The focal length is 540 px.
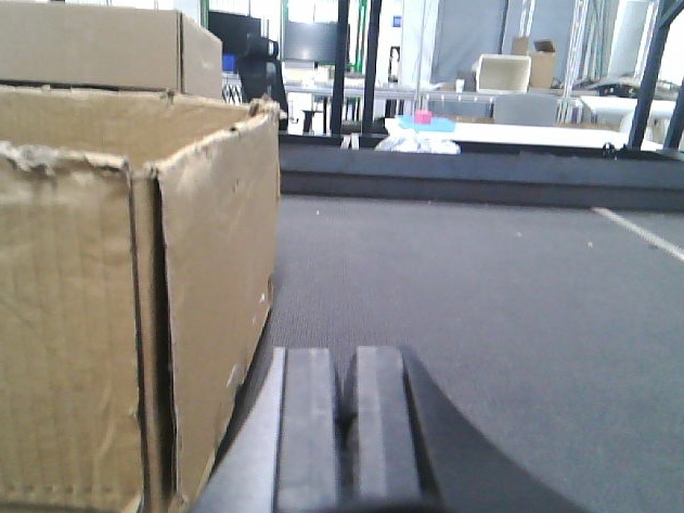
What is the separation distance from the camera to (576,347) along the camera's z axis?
480 mm

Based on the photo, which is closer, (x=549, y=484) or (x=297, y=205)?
(x=549, y=484)

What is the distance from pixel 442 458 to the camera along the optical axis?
0.07 metres

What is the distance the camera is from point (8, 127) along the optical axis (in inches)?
18.28

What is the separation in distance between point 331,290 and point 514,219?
42.0 centimetres

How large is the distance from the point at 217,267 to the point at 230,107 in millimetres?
218

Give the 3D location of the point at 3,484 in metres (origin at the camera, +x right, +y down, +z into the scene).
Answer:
(-0.147, 0.099, 0.236)

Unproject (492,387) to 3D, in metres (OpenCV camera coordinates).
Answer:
(0.115, 0.100, 0.415)

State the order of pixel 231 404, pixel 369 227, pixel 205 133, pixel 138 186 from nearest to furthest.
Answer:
1. pixel 138 186
2. pixel 231 404
3. pixel 205 133
4. pixel 369 227

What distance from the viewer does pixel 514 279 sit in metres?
0.62

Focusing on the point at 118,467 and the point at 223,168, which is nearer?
the point at 118,467

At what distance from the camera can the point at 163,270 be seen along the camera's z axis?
8.23 inches

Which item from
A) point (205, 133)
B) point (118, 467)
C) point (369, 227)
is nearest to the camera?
point (118, 467)

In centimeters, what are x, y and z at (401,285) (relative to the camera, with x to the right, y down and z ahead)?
(6.6, 3.2, 59.1)

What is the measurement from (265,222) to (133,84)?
60.8 cm

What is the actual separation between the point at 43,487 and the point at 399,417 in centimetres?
21.5

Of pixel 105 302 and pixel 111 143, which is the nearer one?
pixel 105 302

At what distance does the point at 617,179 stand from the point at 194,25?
75.8 cm

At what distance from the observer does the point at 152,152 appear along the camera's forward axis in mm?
474

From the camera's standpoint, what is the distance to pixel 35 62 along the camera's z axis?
0.88 m

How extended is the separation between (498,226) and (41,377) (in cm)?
70.7

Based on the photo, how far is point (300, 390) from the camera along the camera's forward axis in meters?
0.09

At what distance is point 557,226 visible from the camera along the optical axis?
0.83 m
